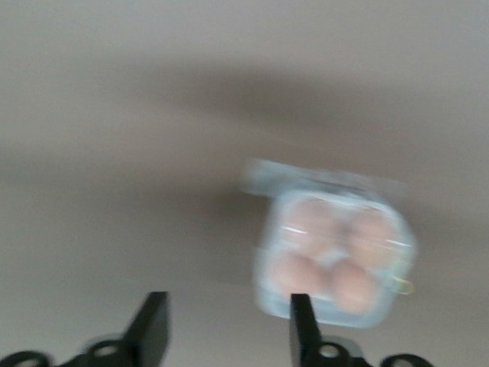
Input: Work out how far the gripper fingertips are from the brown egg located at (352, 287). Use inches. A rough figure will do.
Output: 8
